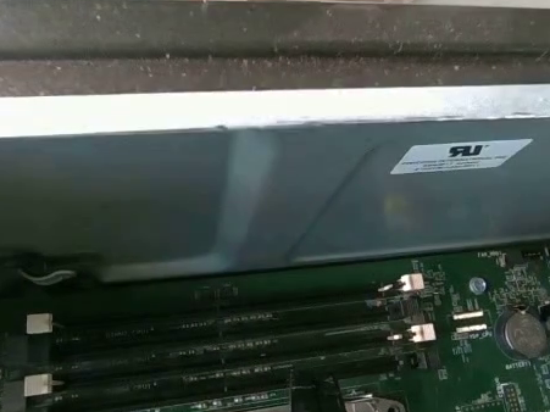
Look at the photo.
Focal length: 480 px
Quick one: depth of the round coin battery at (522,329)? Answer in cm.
21 cm
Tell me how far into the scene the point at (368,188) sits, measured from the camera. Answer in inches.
5 in
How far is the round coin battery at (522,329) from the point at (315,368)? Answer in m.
0.10 m
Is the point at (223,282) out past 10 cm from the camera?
yes
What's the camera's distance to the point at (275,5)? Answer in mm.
65 mm
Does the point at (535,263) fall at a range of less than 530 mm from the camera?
yes
